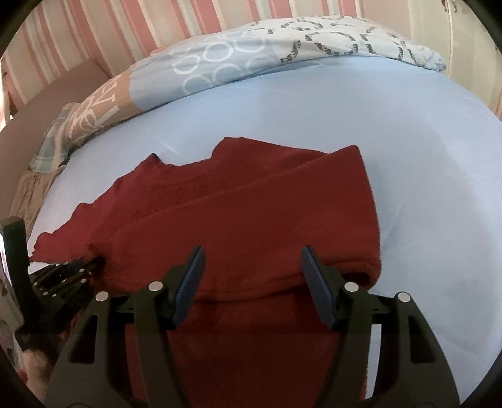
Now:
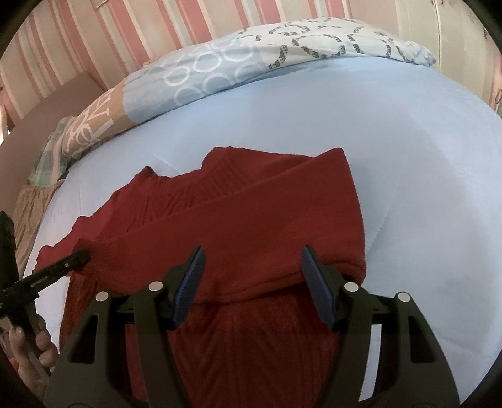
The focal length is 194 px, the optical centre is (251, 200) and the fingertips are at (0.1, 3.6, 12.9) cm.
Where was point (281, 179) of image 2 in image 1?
[297, 174]
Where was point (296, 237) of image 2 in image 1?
[309, 234]
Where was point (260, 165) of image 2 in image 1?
[274, 158]
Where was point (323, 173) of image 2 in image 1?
[338, 169]
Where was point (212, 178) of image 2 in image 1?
[222, 169]
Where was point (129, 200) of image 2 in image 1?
[133, 189]
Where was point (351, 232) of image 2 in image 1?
[367, 230]
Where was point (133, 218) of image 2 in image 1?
[136, 207]
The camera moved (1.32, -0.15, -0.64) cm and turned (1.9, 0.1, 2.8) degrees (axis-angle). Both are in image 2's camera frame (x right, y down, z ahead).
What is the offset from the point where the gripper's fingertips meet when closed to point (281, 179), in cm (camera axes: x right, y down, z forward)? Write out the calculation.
In image 1: (297, 174)
Lens distortion: too large to triangulate
Depth by eye ~ 19.8 cm
Right of the camera = (x - centre x) * depth / focal length = (281 - 251) * 19.8 / 194 = 3.1 cm
Down from the camera = (y - centre y) * depth / focal length = (179 - 200) * 19.8 / 194 = -2.1 cm
From the fingertips = (right, down, depth) - fingertips = (3.1, -2.1, 19.8) - (0.1, 3.6, 12.9) = (3.0, -5.7, 6.9) cm
If I closed now, would that point be between the fingertips? no
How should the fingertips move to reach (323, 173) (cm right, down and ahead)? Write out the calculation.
In image 1: (338, 169)
Lens distortion: too large to triangulate
Depth by eye ~ 18.7 cm
Right of the camera ~ 7.4 cm
Down from the camera ~ -2.8 cm
From the fingertips = (right, down, depth) - fingertips = (7.4, -2.8, 18.7) - (0.1, 3.6, 12.9) = (7.3, -6.4, 5.8) cm
If I closed now, would that point be between the fingertips? no
